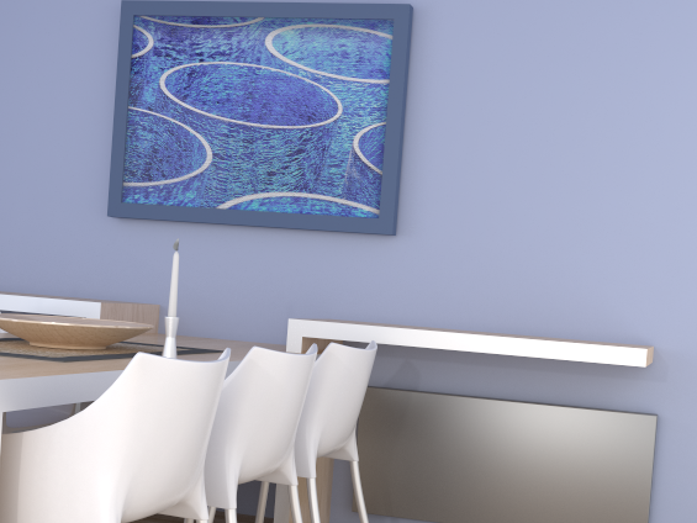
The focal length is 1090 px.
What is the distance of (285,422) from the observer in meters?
3.01

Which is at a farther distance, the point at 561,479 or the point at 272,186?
the point at 272,186

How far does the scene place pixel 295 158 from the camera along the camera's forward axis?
176 inches

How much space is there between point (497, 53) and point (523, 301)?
0.97m

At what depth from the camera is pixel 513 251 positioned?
4240 millimetres

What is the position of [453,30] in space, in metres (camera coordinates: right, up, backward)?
(0.42, 0.91, -4.37)

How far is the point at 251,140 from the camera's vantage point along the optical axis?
179 inches

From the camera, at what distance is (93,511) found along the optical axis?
2.30 metres

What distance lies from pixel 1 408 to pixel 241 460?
30.6 inches

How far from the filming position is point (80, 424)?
232 cm

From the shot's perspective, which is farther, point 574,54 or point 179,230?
point 179,230

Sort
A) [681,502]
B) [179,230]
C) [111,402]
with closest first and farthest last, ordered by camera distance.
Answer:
[111,402] → [681,502] → [179,230]

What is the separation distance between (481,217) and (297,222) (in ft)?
2.44

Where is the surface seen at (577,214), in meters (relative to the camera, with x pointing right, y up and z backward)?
(0.88, 0.18, -4.17)

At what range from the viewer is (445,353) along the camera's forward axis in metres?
4.30

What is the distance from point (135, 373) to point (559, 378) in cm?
225

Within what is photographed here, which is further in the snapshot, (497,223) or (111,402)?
(497,223)

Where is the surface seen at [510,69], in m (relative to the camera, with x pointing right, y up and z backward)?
(0.63, 0.75, -4.29)

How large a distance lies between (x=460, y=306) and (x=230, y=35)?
1458 millimetres

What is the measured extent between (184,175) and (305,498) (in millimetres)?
1437

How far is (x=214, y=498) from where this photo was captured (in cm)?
286

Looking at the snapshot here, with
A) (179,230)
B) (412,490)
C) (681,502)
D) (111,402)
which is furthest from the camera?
(179,230)

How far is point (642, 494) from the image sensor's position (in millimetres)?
3953
